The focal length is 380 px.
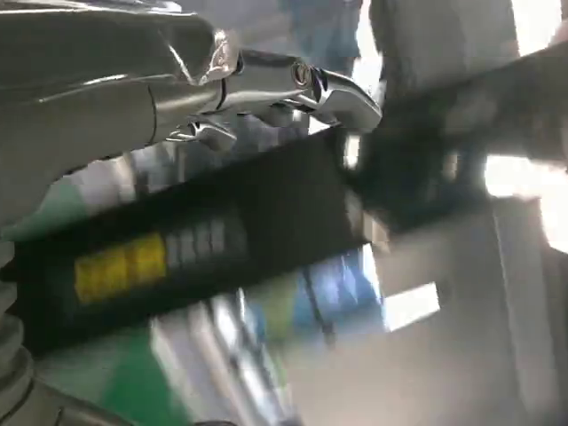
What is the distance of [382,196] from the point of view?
1.227ft

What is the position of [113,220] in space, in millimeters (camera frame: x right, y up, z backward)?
(-165, -7, -366)

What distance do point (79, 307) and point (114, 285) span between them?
0.043m

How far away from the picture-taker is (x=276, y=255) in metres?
0.373

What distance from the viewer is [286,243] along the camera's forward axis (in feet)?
1.218

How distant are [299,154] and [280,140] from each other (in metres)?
0.024

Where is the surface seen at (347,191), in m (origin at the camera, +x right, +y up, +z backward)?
(0.061, 0.021, -0.365)

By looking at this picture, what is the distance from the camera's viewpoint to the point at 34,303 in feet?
1.230

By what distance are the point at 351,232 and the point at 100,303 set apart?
0.258m

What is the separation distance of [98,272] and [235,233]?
141mm

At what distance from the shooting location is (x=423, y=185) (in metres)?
0.376

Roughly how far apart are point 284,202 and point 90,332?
0.235m

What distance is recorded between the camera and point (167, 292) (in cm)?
37.6

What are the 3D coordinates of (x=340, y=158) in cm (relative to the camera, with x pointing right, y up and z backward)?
(5.4, 5.2, -36.3)

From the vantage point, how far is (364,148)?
1.205 feet

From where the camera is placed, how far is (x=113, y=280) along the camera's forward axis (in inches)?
14.71

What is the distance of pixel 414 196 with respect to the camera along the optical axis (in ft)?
1.236

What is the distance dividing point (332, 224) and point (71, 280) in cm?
26.2
